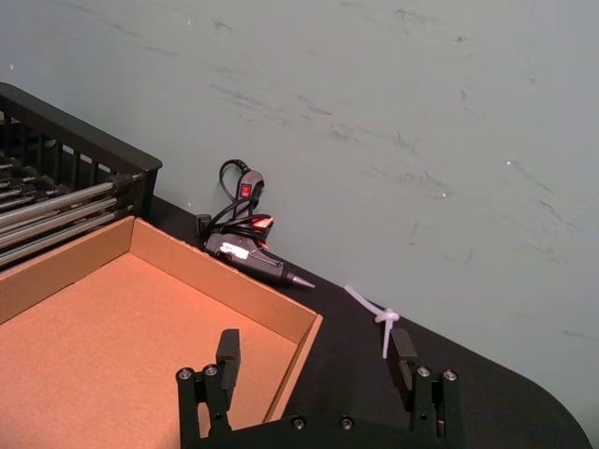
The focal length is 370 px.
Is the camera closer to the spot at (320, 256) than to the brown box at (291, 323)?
no
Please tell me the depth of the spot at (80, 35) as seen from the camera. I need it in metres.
0.432 m
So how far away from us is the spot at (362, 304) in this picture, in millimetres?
426 mm
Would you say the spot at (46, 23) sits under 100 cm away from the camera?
yes
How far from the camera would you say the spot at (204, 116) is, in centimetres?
41.7 cm
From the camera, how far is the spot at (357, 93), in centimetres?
35.8 cm
